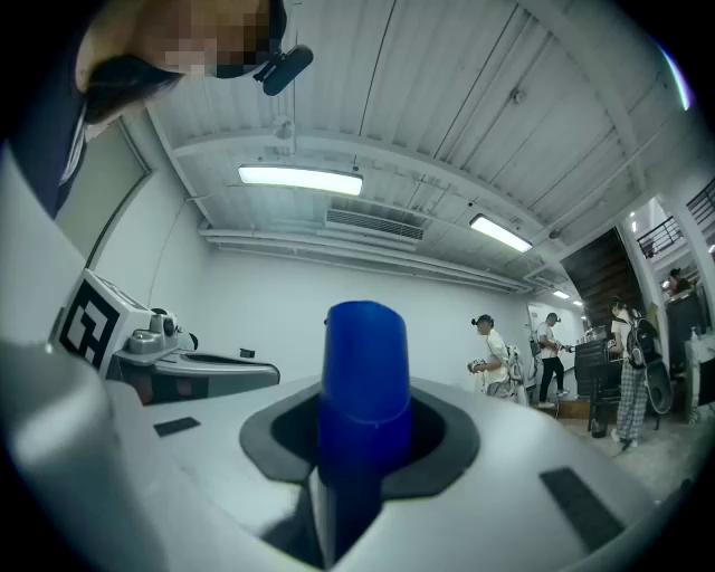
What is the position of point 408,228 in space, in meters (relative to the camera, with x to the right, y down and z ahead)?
(0.625, -0.793, 2.051)

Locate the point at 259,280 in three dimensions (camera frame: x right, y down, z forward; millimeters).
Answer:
(-1504, -141, 2335)

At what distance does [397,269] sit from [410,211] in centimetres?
115.6

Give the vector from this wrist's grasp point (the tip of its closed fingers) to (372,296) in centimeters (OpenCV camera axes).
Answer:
(20.9, 4.6, 250.1)

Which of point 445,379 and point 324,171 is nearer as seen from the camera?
point 324,171

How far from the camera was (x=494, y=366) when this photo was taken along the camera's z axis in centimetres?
149.3

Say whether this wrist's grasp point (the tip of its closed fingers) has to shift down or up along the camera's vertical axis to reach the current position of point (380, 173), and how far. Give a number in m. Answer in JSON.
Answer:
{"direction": "up", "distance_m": 1.281}

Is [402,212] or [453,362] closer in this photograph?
[402,212]

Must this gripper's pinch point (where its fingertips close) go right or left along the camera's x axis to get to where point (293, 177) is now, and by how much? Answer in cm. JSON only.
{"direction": "left", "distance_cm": 60.1}

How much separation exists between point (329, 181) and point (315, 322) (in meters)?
1.75

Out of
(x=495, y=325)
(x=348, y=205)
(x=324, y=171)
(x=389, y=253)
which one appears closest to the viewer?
(x=324, y=171)

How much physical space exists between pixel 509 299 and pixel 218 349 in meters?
5.77

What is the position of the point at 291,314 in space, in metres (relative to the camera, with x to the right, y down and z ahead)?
(-0.963, 0.341, 2.272)

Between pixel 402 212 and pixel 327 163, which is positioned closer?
pixel 327 163

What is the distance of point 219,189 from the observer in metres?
1.64

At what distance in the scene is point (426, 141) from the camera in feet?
3.92

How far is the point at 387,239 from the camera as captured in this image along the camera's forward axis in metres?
2.25

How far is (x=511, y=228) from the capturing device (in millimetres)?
1940

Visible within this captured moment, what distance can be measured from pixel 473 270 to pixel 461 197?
4.550 feet

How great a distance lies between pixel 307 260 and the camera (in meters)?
2.61

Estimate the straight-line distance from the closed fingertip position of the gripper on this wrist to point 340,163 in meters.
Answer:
1.94

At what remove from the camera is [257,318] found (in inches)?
84.73

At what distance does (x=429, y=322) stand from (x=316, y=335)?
1.78 m

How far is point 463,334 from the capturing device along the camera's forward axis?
8.754ft

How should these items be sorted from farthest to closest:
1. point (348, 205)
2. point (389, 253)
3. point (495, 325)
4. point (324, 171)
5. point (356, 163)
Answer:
point (495, 325)
point (389, 253)
point (348, 205)
point (356, 163)
point (324, 171)

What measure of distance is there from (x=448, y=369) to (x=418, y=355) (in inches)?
23.75

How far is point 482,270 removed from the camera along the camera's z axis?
8.623ft
